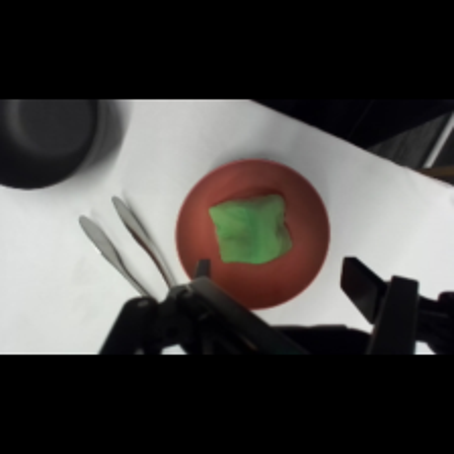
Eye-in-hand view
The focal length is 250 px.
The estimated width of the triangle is 3 inches.
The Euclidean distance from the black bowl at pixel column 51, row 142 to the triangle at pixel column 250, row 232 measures 11 inches.
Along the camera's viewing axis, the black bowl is 12 inches out.
